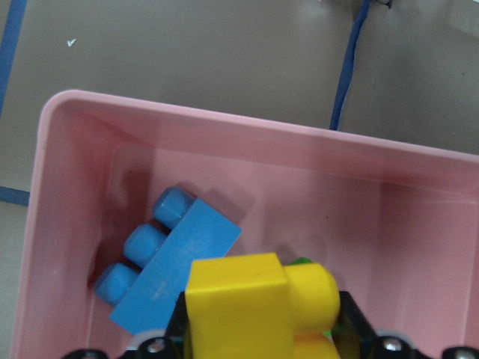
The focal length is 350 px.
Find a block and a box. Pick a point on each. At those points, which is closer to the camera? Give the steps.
Block: at (202, 233), depth ≈ 22.5 cm
Box: at (383, 211), depth ≈ 28.1 cm
Compare the depths: 22.5 < 28.1
Closer: block
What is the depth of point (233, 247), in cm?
26.3
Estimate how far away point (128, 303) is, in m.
0.218
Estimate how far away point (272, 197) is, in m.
0.268
